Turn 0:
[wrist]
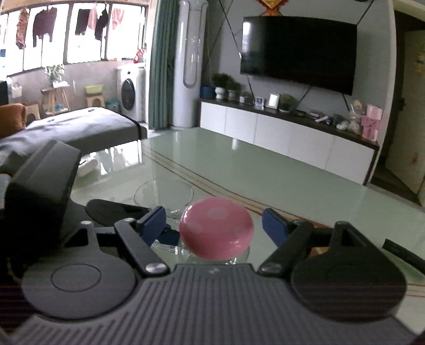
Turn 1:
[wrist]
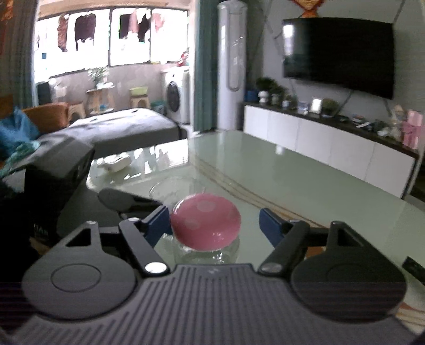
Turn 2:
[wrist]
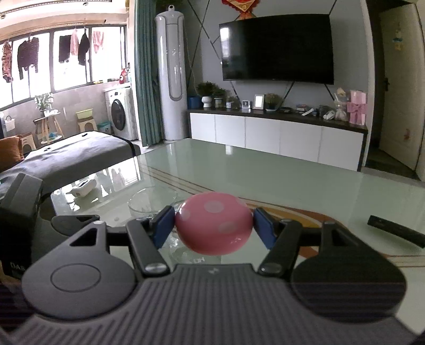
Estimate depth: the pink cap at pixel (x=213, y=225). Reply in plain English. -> 0.11 m from the camera.
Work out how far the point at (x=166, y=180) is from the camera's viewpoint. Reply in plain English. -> Its depth is about 0.57 m.
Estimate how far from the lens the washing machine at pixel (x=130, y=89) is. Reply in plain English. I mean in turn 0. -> Its depth is about 2.56 m.
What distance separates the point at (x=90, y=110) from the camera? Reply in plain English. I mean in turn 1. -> About 2.50 m.
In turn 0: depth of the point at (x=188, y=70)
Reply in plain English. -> I'd estimate 2.22 m.
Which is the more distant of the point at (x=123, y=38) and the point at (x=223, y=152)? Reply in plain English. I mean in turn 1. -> The point at (x=123, y=38) is the farther one.
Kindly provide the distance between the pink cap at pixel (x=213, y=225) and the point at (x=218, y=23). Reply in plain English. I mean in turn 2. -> approx 2.63 m
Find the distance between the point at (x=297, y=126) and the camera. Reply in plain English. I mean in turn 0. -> The camera is 1.72 m from the point at (x=297, y=126).
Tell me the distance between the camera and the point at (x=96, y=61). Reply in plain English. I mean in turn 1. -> Estimated at 2.37 m.
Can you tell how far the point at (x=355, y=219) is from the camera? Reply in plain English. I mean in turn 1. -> I'd say 0.35 m.
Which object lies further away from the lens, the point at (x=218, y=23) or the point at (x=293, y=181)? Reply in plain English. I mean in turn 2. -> The farther one is the point at (x=218, y=23).
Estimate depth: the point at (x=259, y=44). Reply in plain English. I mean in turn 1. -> I'd estimate 2.17 m.
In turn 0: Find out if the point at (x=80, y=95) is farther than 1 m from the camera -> Yes
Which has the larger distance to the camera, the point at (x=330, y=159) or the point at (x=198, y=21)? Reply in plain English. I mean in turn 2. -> The point at (x=198, y=21) is more distant.
